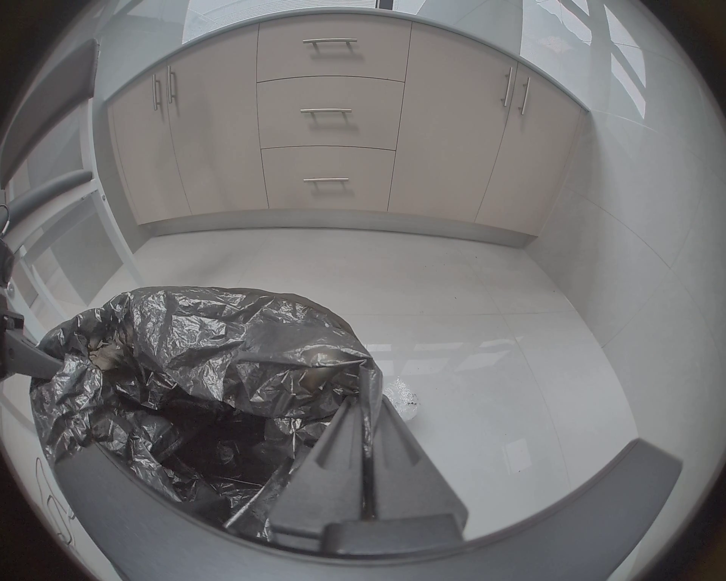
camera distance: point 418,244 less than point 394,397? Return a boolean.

False

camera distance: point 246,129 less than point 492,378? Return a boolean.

False

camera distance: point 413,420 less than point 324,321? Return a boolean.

False

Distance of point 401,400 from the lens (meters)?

0.284 m

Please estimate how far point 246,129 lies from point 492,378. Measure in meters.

0.992 m

